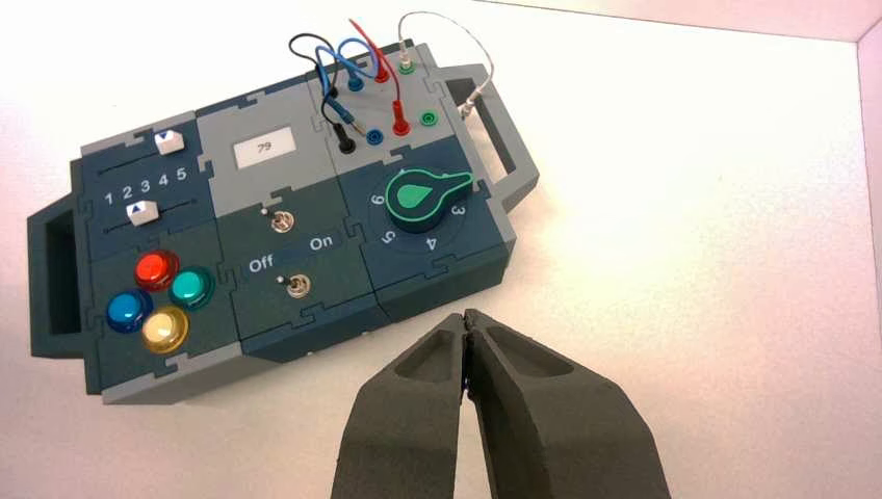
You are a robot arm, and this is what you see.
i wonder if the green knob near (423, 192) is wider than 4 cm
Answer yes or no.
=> Yes.
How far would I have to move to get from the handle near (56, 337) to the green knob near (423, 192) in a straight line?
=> 29 cm.
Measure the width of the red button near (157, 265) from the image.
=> 3 cm.
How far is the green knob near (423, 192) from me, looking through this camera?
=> 31 cm.
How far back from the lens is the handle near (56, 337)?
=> 32 cm.
